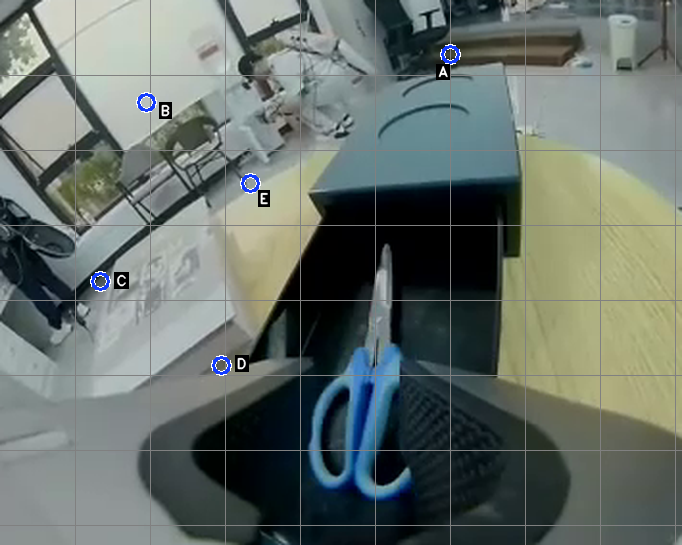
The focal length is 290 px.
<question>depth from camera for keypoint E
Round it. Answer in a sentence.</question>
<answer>The camera is 2.3 m from keypoint E.</answer>
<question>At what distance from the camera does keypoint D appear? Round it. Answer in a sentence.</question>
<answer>Keypoint D sits about 0.2 m away.</answer>
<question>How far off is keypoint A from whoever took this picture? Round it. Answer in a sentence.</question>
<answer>That's 2.3 m.</answer>
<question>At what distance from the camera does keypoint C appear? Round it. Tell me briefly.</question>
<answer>Looks like 2.4 m.</answer>
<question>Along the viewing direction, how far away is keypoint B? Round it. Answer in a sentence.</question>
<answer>The depth is 2.2 m.</answer>
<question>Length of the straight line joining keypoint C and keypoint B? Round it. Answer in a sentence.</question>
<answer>I get 1.8 m.</answer>
